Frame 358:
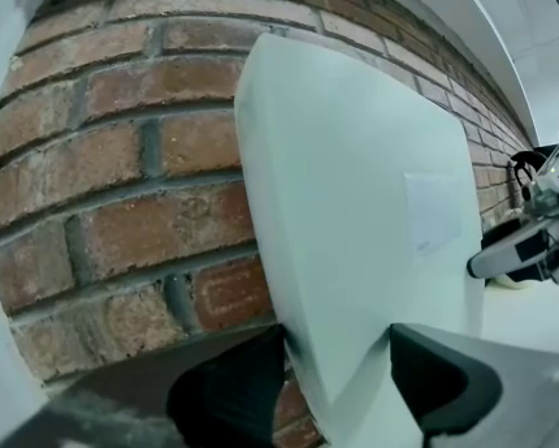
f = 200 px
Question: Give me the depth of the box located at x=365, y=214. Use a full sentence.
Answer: The distance from the camera to the box located at x=365, y=214 is 8.3 centimeters.

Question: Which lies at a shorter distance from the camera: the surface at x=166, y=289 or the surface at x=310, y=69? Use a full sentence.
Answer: Depth-wise, of the surface at x=166, y=289 and the surface at x=310, y=69, the nearer is the surface at x=310, y=69.

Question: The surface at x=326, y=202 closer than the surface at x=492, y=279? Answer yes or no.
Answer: Yes

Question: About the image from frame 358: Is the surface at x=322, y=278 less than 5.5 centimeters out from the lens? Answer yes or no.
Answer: No

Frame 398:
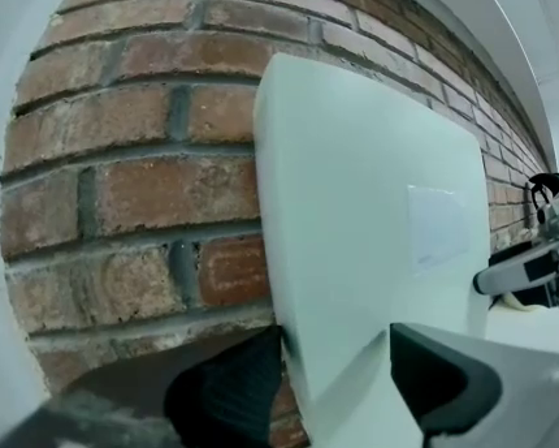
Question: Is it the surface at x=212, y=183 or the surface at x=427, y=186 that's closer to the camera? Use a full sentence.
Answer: Between the surface at x=212, y=183 and the surface at x=427, y=186, the lens is nearest to the surface at x=427, y=186.

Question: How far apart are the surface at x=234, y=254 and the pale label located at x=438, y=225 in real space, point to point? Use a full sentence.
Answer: Between the surface at x=234, y=254 and the pale label located at x=438, y=225, the distance is 13.6 centimeters.

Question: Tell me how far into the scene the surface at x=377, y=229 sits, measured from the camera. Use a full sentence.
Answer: Looking through the camera, the surface at x=377, y=229 is about 8.6 centimeters away.

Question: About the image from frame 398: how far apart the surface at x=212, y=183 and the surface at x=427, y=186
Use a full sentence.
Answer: The distance from the surface at x=212, y=183 to the surface at x=427, y=186 is 13.9 centimeters.

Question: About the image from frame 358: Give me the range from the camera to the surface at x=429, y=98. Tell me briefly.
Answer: The depth of the surface at x=429, y=98 is 24.3 centimeters.

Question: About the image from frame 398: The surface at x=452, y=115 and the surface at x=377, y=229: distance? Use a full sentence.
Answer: The surface at x=452, y=115 and the surface at x=377, y=229 are 32.8 centimeters apart.

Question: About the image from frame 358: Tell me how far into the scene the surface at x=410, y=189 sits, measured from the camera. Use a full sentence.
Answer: Along the camera's viewing axis, the surface at x=410, y=189 is 9.0 centimeters out.

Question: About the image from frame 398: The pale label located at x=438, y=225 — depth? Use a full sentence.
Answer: The range from the camera to the pale label located at x=438, y=225 is 9.4 centimeters.

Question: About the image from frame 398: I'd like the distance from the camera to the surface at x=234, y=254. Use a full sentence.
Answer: The estimated depth of the surface at x=234, y=254 from the camera is 13.8 centimeters.

